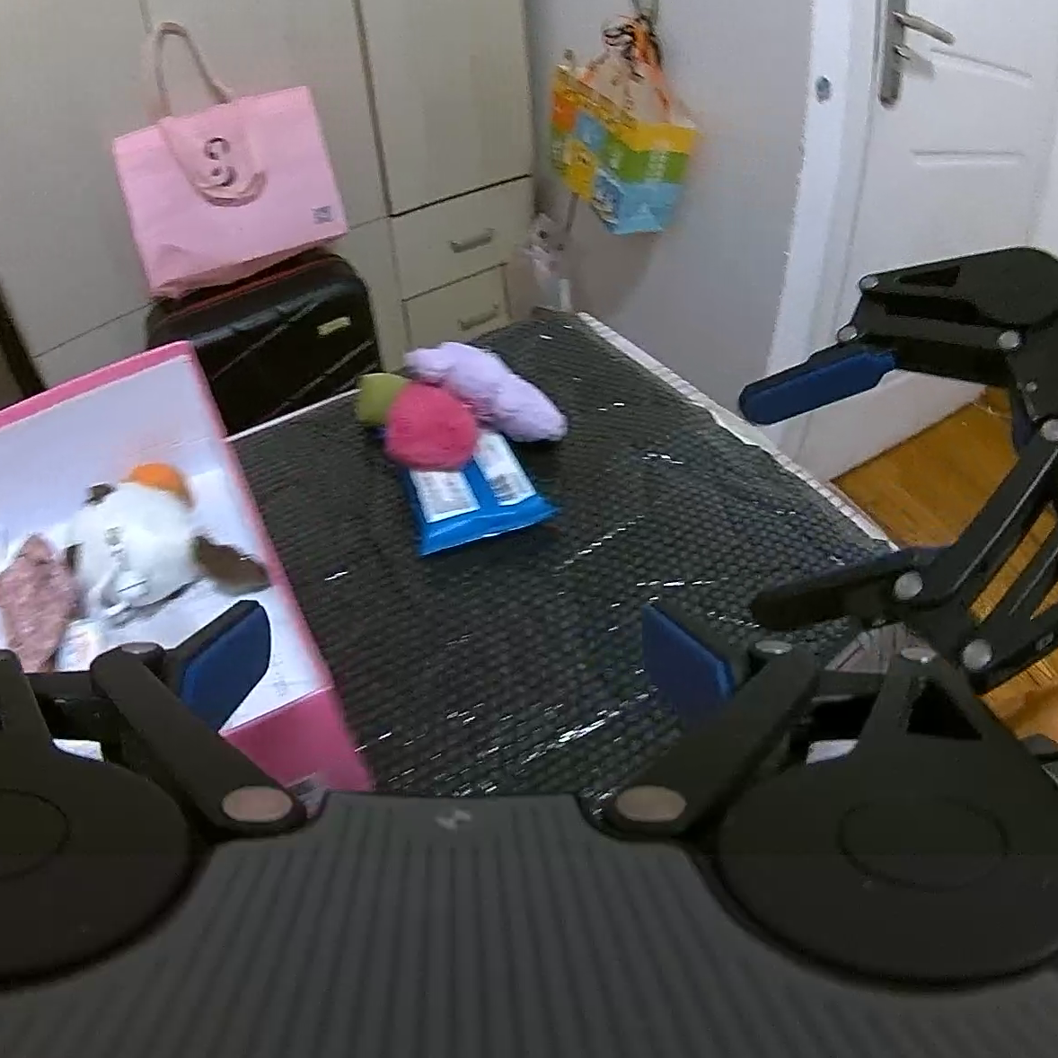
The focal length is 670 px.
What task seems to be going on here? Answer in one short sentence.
The grippers seem to be sorting soft toys between the table and the pink box.
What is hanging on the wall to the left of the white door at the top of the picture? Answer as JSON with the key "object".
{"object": "colorful bag"}
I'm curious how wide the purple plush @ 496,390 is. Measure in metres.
0.038 m
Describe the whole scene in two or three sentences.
A black gripper with blue pads reaches over a table covered with a dark textured sheet, and a second, similar gripper comes in from the right. Soft toys and a blue packet lie on the table, next to an open pink box with more soft items inside. Behind the table are pale cabinets, luggage with a bag on top, a colorful bag hanging on the wall and a white door.
